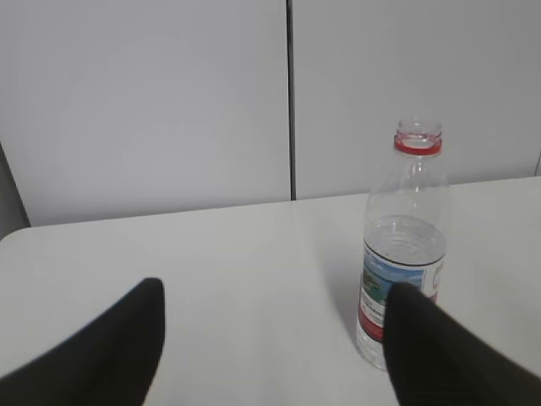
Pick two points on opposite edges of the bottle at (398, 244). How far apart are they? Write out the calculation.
True span ≈ 5.8 cm
Opposite edges: (364, 242), (445, 248)
Apparent span = √((445 - 364)² + (248 - 242)²) = 81 px
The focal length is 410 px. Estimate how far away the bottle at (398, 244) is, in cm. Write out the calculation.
Distance = focal length · true span / apparent span = 410 · 5.8 / 81 = 29.4 cm
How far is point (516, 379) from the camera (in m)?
0.074
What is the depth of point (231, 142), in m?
0.574
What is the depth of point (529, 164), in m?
0.654
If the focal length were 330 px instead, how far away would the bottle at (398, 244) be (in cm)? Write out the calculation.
Distance = focal length · true span / apparent span = 330 · 5.8 / 81 = 23.6 cm
